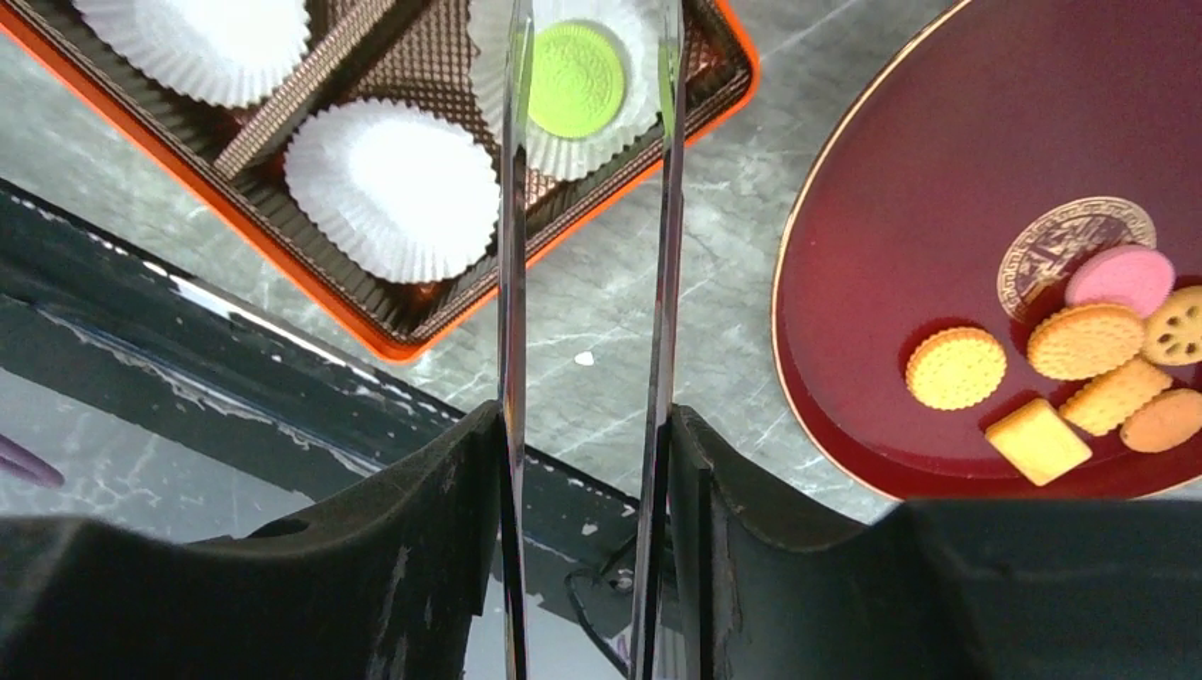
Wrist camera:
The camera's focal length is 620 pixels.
Does the yellow square measure less than 1 centimeter in width? Return a boolean. -> False
the move from the pink cookie located at <1129, 275> to the yellow square located at <1032, 438> in camera left/right, up/down, forward/back? Roughly is fine. -> Left: 1 centimeter; down: 9 centimeters; forward: 5 centimeters
Answer up or down. In the frame, which way is the pink cookie from the red plate located at <1012, 155>? -> Down
